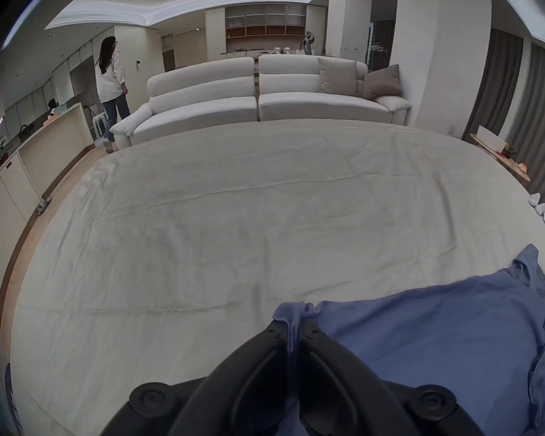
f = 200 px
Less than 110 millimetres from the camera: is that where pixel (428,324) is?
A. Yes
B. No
B
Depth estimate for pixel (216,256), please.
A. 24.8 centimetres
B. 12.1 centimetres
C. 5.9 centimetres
A
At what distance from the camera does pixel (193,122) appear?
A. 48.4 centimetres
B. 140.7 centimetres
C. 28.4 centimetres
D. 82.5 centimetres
B
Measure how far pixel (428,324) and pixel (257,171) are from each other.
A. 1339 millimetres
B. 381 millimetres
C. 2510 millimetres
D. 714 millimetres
B
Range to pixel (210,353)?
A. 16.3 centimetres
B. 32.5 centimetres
A
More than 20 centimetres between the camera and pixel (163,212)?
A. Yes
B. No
A
